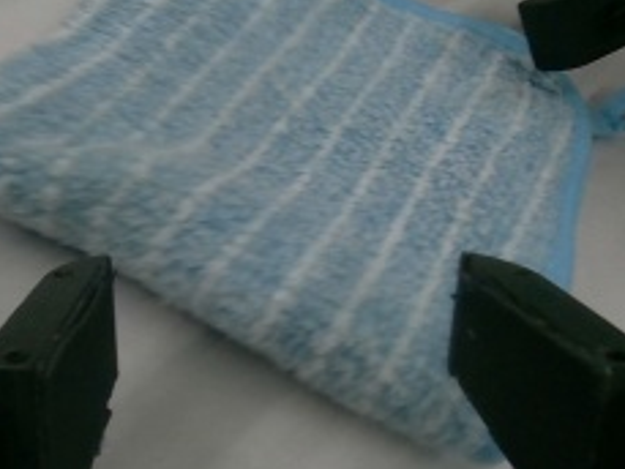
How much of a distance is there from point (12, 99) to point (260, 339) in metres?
0.090

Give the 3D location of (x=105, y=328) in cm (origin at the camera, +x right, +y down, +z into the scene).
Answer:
(-3.2, 1.4, 8.6)

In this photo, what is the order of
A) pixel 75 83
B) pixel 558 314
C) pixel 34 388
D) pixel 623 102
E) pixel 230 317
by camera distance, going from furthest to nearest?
1. pixel 623 102
2. pixel 75 83
3. pixel 230 317
4. pixel 558 314
5. pixel 34 388

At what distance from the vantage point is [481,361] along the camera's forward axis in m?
0.097

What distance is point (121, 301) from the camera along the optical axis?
0.142 meters

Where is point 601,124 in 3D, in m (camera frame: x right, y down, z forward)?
(0.102, -0.039, 0.233)

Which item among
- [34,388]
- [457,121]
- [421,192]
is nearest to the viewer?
[34,388]

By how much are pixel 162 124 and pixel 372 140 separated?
67 mm

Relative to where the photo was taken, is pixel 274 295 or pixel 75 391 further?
pixel 274 295

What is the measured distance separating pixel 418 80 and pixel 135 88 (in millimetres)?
102

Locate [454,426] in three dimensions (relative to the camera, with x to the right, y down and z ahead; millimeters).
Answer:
(32, 44, 139)

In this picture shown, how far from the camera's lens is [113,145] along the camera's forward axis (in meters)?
0.151

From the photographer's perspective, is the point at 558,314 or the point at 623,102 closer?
the point at 558,314

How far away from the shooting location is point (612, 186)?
0.216 metres

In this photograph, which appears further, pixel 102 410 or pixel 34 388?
pixel 102 410

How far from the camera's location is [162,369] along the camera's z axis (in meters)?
0.136

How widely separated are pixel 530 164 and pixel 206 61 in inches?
4.42

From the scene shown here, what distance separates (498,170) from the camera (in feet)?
0.671

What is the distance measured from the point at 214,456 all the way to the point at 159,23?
13.3 cm

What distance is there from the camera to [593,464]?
76 millimetres

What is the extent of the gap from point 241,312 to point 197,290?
1.2 centimetres

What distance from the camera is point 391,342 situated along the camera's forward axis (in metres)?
0.145

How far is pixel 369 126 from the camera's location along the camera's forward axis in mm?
198
